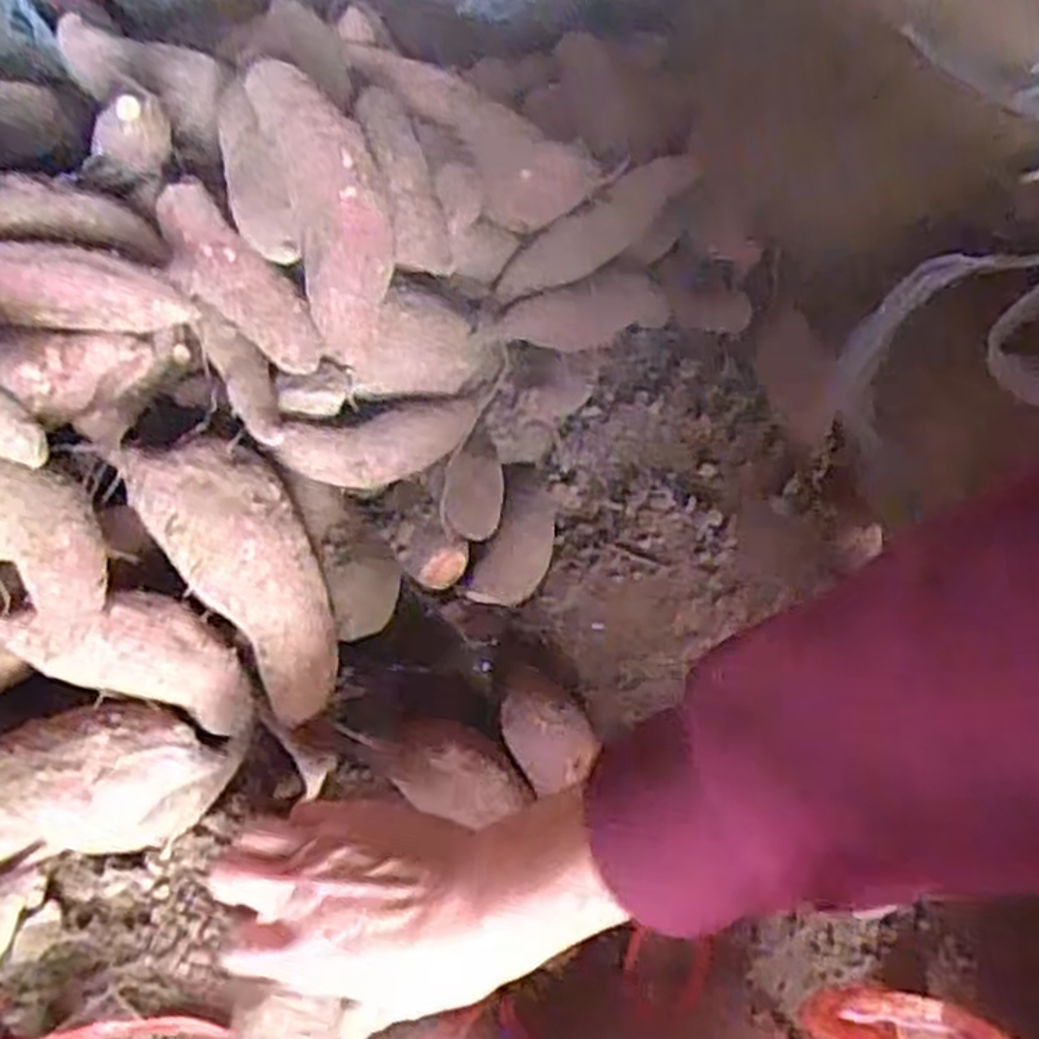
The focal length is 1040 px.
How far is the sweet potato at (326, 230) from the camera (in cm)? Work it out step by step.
Edge pixels: (268, 58), (359, 362)
Physical span ~ 15.2 cm
Span in pixels = sqrt((359 - 268)**2 + (362 - 58)**2) = 317 px
Depth = focal length * physical span / span in pixels = 1040 * 15.2 / 317 = 49.9 cm
